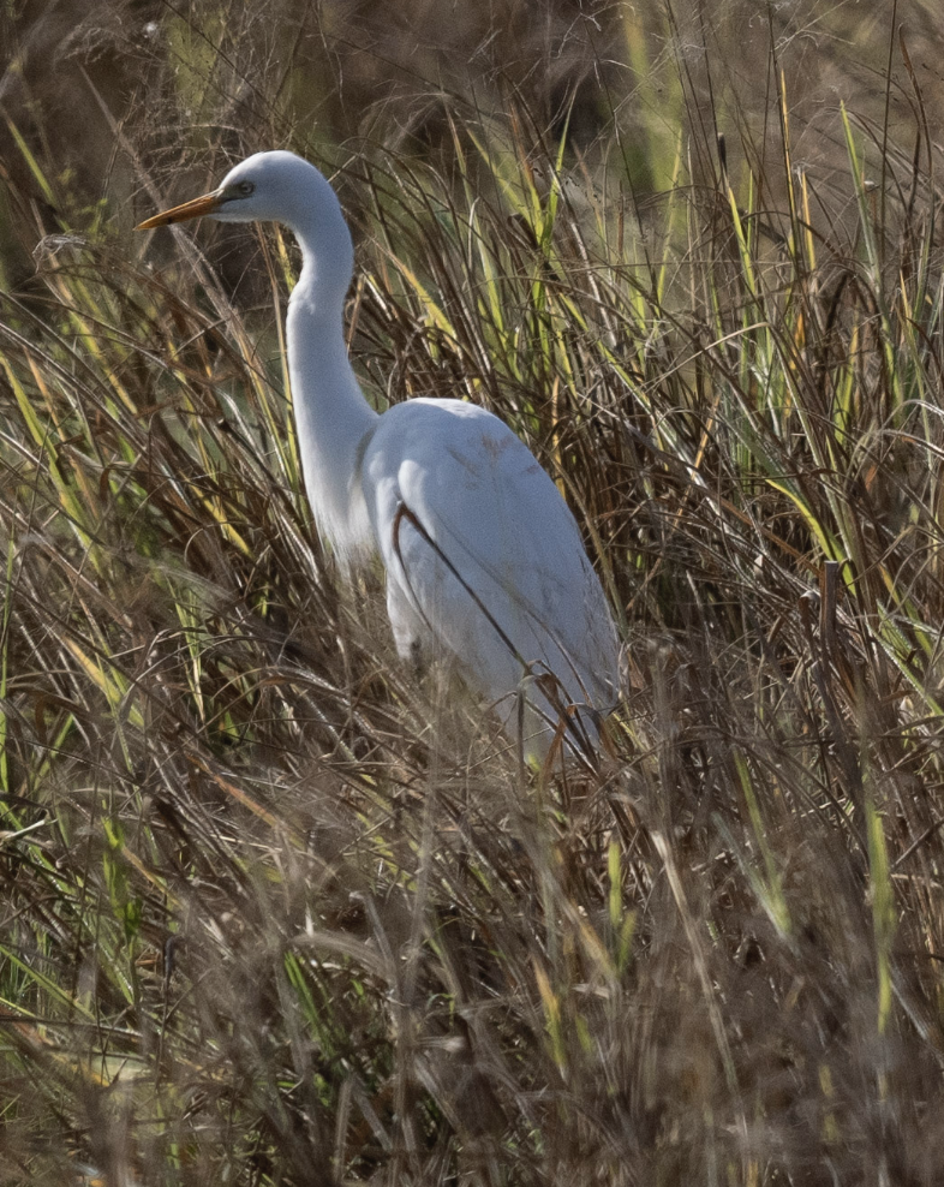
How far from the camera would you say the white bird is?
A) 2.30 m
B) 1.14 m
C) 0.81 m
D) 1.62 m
D
